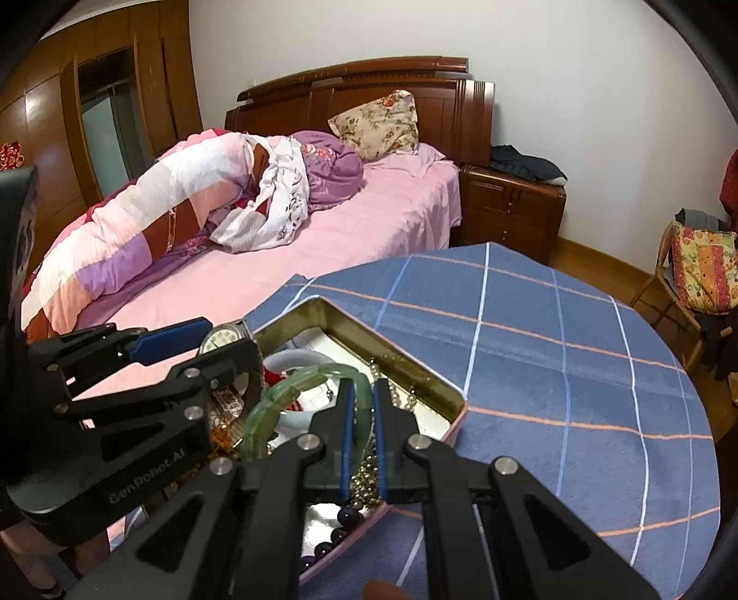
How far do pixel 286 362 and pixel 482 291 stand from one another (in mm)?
205

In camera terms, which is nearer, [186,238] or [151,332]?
[151,332]

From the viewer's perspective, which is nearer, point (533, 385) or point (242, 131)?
point (533, 385)

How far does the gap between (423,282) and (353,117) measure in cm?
135.3

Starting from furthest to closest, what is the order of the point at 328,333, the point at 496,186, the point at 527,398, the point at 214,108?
the point at 214,108 > the point at 496,186 > the point at 328,333 > the point at 527,398

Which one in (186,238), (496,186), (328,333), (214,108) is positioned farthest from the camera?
(214,108)

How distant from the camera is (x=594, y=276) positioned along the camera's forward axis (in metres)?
1.216

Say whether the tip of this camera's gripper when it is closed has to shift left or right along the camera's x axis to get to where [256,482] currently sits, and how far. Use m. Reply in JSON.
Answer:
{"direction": "left", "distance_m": 0.029}

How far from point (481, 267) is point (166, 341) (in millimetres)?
310

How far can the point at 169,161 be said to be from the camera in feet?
1.768

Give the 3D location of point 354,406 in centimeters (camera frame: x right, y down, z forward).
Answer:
(-0.2, 3.5, 10.7)

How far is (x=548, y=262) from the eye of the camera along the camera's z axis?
3.893ft

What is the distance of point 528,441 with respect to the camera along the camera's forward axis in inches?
6.54

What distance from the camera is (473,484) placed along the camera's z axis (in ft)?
0.206

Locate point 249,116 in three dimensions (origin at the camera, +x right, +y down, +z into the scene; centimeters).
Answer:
(-84.3, -152.1, 164.0)

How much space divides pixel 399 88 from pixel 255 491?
1.666 meters

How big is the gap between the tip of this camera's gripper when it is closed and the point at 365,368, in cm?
9.4

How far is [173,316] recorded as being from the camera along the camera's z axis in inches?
20.54

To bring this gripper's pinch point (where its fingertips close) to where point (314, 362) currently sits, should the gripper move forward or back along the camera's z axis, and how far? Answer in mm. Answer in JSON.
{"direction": "forward", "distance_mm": 89}

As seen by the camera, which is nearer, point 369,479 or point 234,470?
point 234,470

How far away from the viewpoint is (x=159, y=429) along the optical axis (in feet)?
0.234

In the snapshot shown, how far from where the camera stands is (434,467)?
0.217ft

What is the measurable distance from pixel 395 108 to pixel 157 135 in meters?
2.194

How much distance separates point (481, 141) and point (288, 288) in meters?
1.332

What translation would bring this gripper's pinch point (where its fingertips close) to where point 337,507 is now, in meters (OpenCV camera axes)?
(-0.015, 0.085, 0.020)

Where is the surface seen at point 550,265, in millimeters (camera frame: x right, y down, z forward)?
(1058, -281, 1297)

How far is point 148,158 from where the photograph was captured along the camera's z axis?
1.728 metres
